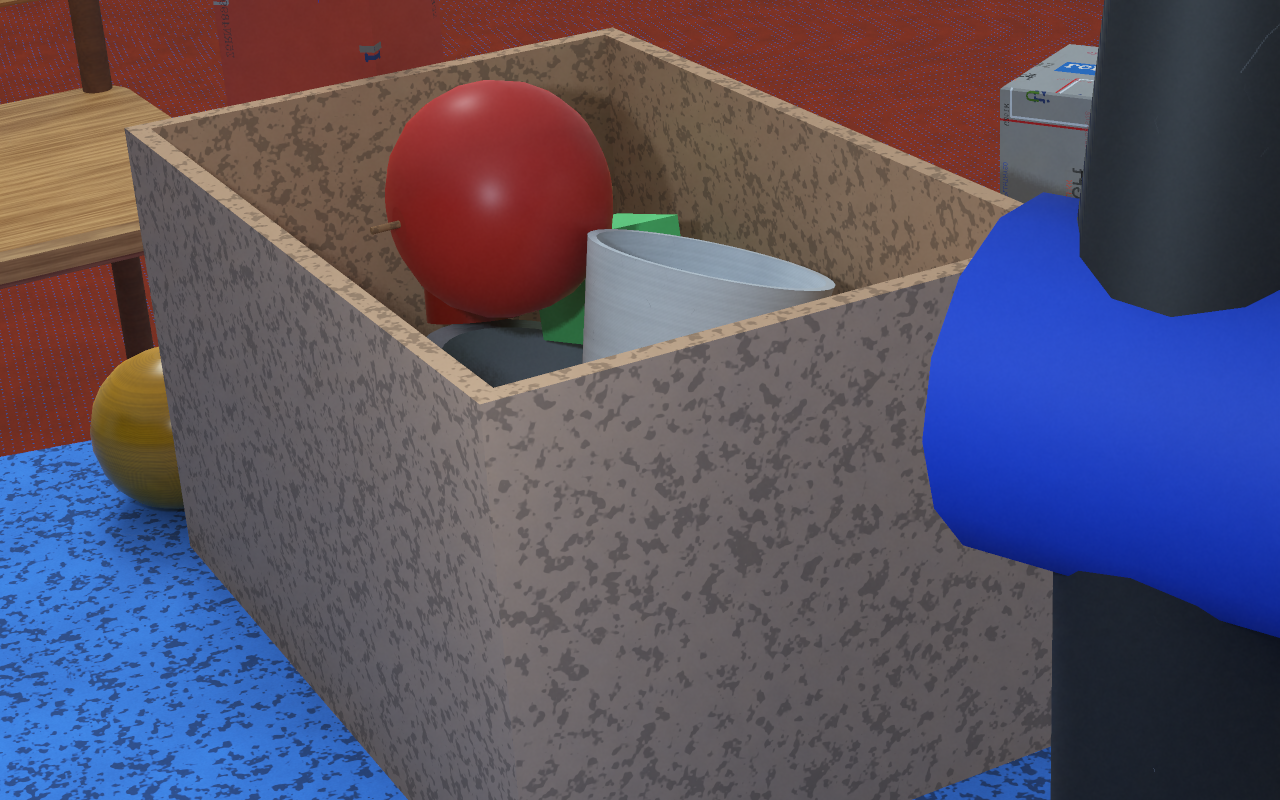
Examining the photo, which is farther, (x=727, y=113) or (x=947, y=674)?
(x=727, y=113)

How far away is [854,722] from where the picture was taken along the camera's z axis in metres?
0.71

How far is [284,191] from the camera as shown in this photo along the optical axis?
0.88 meters

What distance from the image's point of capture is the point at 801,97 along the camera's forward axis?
143.31 inches

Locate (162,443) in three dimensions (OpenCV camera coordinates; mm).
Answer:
(-185, 17, 912)

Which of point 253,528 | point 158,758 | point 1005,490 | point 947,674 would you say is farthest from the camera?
point 253,528

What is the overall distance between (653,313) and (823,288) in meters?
0.06

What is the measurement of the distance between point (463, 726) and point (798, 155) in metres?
0.25

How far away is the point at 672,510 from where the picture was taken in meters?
0.65

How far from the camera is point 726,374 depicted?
64.1cm

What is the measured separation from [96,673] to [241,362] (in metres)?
0.13

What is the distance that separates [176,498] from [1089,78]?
38.6 cm

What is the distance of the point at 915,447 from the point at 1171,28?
22.1cm

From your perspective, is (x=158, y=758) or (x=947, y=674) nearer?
(x=947, y=674)

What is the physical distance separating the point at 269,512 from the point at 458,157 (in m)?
0.14

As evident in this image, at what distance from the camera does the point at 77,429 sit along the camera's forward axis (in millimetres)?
2657

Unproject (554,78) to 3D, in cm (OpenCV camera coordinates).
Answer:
(-3.3, -12.5, 91.9)

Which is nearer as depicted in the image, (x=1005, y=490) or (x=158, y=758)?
(x=1005, y=490)

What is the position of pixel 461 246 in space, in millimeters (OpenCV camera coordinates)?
(-58, -50, 773)

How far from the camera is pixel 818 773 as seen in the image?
0.71 metres

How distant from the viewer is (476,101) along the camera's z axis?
78.0 cm

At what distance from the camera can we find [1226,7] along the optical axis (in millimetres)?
475

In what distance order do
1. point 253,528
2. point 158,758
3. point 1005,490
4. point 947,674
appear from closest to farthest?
point 1005,490, point 947,674, point 158,758, point 253,528
